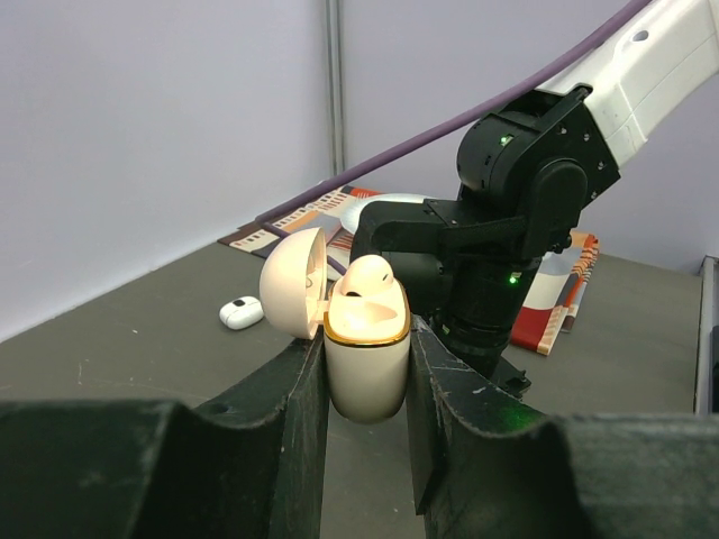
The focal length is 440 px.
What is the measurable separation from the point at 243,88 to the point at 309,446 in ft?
2.565

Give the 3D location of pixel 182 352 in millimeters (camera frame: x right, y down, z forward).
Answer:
(-216, 97, 516)

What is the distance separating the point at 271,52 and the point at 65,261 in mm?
490

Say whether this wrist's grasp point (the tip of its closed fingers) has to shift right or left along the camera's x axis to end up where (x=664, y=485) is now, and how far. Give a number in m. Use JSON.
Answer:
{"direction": "right", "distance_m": 0.019}

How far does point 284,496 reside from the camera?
68 mm

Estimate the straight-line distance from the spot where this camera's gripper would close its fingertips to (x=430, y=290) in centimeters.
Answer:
12.4

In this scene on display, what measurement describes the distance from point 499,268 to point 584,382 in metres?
0.276

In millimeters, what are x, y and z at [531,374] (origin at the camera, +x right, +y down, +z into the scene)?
(182, 114, 478)

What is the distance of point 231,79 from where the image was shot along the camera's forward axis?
2.417 feet

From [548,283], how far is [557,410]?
641 mm

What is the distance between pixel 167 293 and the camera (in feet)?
2.051

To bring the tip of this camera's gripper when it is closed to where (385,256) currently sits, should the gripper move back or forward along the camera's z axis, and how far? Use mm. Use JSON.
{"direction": "forward", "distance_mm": 108}

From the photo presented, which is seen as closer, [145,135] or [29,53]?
[29,53]

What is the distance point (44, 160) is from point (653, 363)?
0.770m

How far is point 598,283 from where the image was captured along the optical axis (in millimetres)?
634

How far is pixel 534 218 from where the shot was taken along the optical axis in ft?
0.781

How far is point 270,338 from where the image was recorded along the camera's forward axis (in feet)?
1.761

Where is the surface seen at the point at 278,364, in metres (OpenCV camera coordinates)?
(-0.020, 0.022, 0.101)

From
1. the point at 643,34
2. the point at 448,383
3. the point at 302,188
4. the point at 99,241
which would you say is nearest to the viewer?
the point at 448,383

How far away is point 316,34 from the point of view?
2.833ft

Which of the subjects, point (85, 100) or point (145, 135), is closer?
point (85, 100)

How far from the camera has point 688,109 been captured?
62.8 cm

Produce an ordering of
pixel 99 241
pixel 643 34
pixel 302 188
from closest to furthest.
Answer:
pixel 643 34
pixel 99 241
pixel 302 188

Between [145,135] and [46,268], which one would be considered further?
[145,135]

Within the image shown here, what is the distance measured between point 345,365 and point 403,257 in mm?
160

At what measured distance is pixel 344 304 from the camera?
0.384 ft

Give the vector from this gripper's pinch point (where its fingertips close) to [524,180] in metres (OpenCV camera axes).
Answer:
(0.085, -0.068, 0.088)
